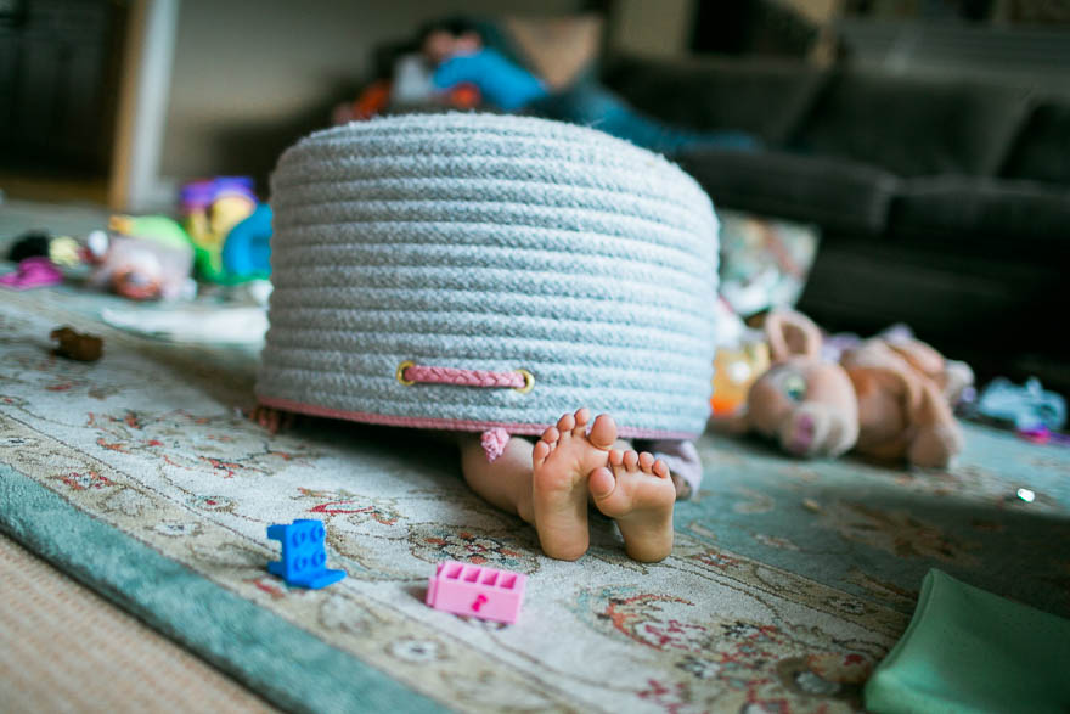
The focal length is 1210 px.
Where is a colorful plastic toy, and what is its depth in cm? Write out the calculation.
Location: (215, 219)
Edge pixels: (206, 279), (223, 176)
Apparent size = √((223 − 206)² + (279 − 176)²) = 104 px
True size ≈ 18.6 cm
Depth = focal length × true size / apparent size = 1210 × 18.6 / 104 = 216.4 cm
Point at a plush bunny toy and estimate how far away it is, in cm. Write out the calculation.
Location: (854, 398)
Edge pixels: (754, 383), (951, 412)
Apparent size = √((951 − 754)² + (412 − 383)²) = 199 px
True size ≈ 25.1 cm
Depth = focal length × true size / apparent size = 1210 × 25.1 / 199 = 152.6 cm
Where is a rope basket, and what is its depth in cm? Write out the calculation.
Location: (490, 279)
Edge pixels: (271, 260), (713, 297)
Apparent size = √((713 − 271)² + (297 − 260)²) = 444 px
True size ≈ 43.2 cm
Depth = focal length × true size / apparent size = 1210 × 43.2 / 444 = 117.7 cm
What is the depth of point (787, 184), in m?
2.47
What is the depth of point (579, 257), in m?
1.18
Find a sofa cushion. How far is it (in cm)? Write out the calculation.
Location: (912, 123)
Edge pixels: (805, 121), (1017, 128)
Apparent size = √((1017 − 805)² + (128 − 121)²) = 212 px
True size ≈ 48.6 cm
Depth = focal length × true size / apparent size = 1210 × 48.6 / 212 = 277.4 cm
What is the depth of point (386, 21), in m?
3.91
